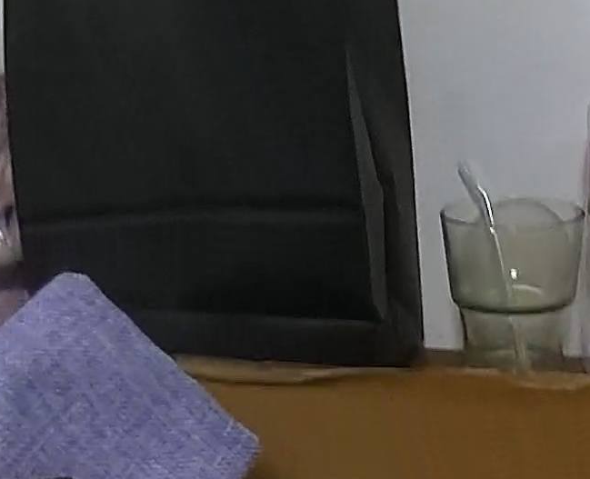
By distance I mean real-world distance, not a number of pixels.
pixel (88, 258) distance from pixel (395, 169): 205 millimetres
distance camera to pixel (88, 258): 435 millimetres
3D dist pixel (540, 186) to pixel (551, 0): 125 millimetres
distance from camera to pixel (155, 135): 397 millimetres
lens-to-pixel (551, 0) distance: 387 millimetres
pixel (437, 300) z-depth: 446 millimetres
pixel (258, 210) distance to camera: 376 millimetres
